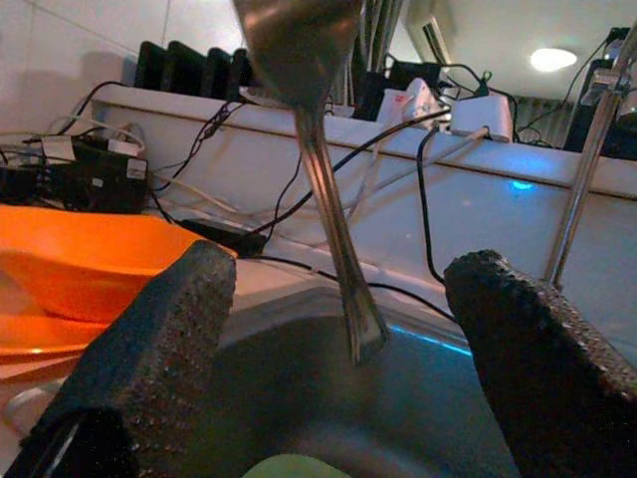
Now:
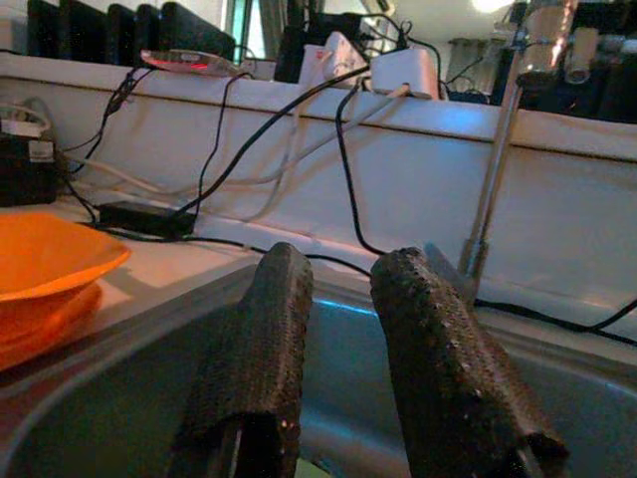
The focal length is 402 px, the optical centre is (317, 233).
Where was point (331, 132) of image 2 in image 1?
[407, 169]
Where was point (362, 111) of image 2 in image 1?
[440, 150]
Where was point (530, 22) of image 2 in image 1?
[632, 69]
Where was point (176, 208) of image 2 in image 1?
[249, 229]
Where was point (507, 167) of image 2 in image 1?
[582, 212]
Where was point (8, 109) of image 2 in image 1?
[112, 131]
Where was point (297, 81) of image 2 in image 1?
[375, 120]
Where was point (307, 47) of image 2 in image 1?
[387, 91]
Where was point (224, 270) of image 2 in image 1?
[295, 288]
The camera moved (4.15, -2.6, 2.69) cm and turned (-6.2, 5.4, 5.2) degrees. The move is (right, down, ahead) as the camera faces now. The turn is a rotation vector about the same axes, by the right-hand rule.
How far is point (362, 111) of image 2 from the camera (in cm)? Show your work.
Same point in image 1: (440, 150)
Lens distortion: small
Corrected for the turn = (440, 150) rotated by (6.2, -5.4, -5.2) degrees = (393, 97)
Shift in x = 393 - 362 = 31 px
Pixels from centre = 393 - 317 = 76 px
Depth = (focal length * move right - pixels from centre * move ahead) / shift = (402 * 4.15 - 76 * 2.69) / 31 = (1668.3 - 204.44) / 31 = 1463.86 / 31 = 47.2 cm
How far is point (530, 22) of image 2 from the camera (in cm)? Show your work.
Same point in image 1: (632, 69)
Lens distortion: small
Corrected for the turn = (632, 69) rotated by (6.2, -5.4, -5.2) degrees = (572, 2)
Shift in x = 572 - 530 = 42 px
Pixels from centre = 572 - 317 = 255 px
Depth = (focal length * move right - pixels from centre * move ahead) / shift = (402 * 4.15 - 255 * 2.69) / 42 = (1668.3 - 685.95) / 42 = 982.35 / 42 = 23.4 cm
